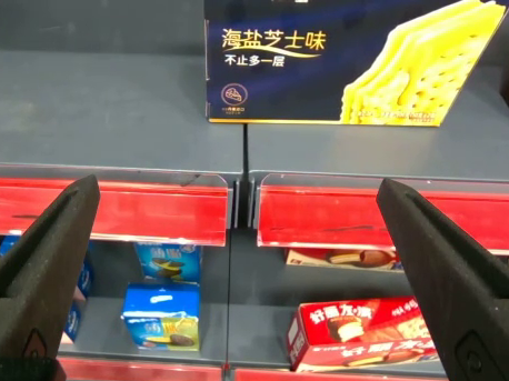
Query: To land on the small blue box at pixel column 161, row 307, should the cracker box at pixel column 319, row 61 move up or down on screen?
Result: down
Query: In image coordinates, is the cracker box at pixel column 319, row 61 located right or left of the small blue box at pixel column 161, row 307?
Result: right
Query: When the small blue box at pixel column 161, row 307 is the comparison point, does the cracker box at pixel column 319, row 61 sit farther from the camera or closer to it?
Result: closer
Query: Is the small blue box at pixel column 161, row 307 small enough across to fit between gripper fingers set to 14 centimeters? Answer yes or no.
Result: yes
